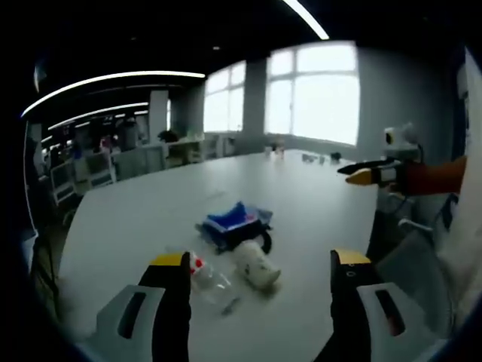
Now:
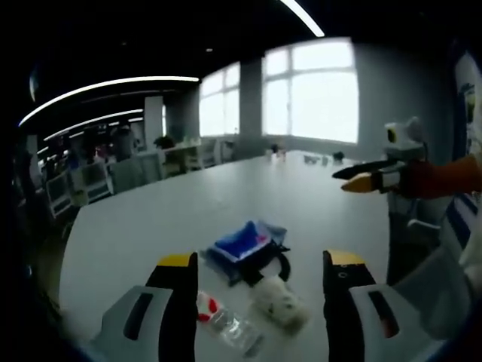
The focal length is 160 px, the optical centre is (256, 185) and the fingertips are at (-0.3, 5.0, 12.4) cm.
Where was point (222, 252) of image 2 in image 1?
[213, 223]
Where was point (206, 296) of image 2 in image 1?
[196, 254]
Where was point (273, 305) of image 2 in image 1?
[249, 266]
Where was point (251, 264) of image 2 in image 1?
[237, 236]
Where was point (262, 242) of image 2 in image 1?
[249, 220]
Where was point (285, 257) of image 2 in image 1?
[269, 235]
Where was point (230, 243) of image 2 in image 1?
[220, 216]
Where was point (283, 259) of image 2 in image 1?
[267, 236]
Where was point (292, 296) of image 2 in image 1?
[267, 260]
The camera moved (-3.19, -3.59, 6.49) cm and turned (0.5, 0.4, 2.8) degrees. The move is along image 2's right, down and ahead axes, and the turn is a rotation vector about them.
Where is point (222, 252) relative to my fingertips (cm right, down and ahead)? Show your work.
Same point in image 1: (213, 223)
Lens distortion: too large to triangulate
Depth: about 30.2 cm
Right of the camera: about -6.9 cm
Down from the camera: about 13.5 cm
Offset = (right, down, depth) - fingertips = (-6.9, 13.5, 30.2) - (-0.3, 5.0, 12.4) = (-6.6, 8.5, 17.8) cm
Would the fingertips close on that exact spot? no
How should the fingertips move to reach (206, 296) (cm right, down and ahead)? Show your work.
Same point in image 1: (196, 254)
Lens distortion: too large to triangulate
Depth: about 20.2 cm
Right of the camera: about -7.9 cm
Down from the camera: about 17.5 cm
Offset = (right, down, depth) - fingertips = (-7.9, 17.5, 20.2) - (-0.3, 5.0, 12.4) = (-7.6, 12.5, 7.8) cm
Would the fingertips close on that exact spot? no
